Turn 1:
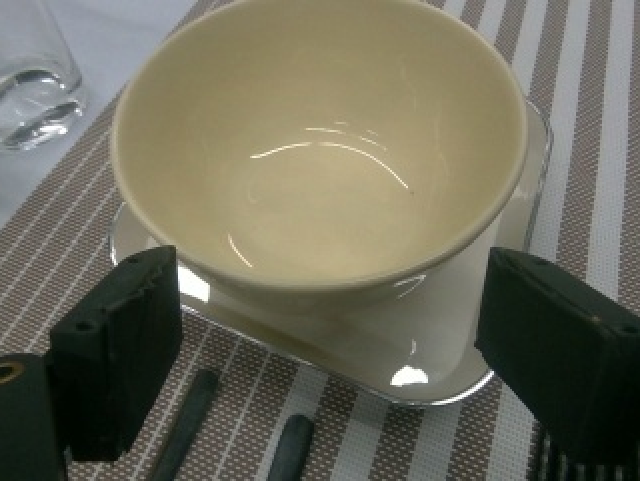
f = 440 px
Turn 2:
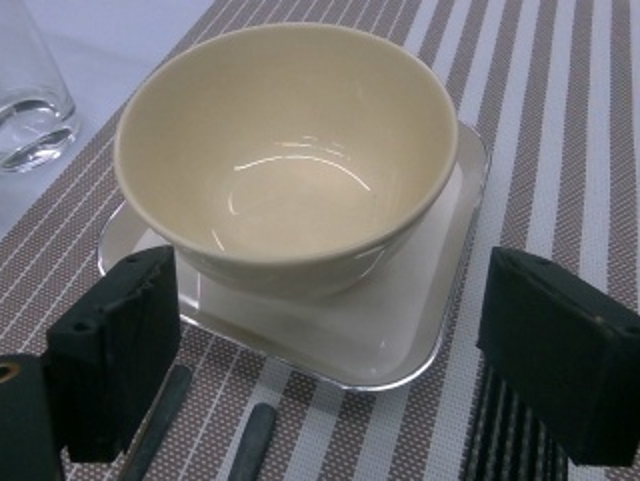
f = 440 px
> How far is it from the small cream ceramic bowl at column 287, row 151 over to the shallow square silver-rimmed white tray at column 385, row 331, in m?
Looks like 0.099 m.
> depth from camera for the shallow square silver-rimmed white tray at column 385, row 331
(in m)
The depth is 0.181 m.
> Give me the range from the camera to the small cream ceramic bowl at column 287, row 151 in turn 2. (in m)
Looks like 0.216 m.
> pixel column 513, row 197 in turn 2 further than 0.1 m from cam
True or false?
true
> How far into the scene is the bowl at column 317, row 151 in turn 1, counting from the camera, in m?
The depth is 0.195 m.
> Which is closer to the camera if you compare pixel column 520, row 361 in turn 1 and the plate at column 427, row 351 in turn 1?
I'd say pixel column 520, row 361 in turn 1.
